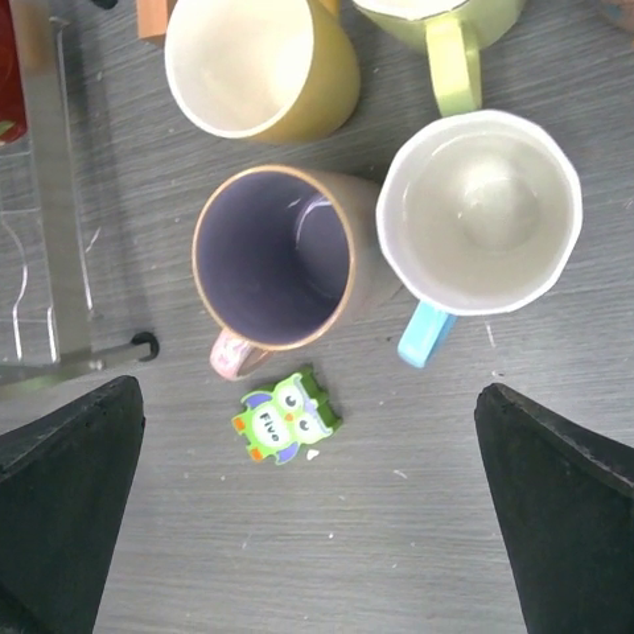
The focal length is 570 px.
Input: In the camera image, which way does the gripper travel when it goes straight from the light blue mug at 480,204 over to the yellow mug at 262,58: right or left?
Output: Left
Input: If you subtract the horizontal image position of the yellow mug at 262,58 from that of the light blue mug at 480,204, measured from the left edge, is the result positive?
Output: Yes
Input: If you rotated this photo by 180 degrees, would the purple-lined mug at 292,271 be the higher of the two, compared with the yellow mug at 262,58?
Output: Yes
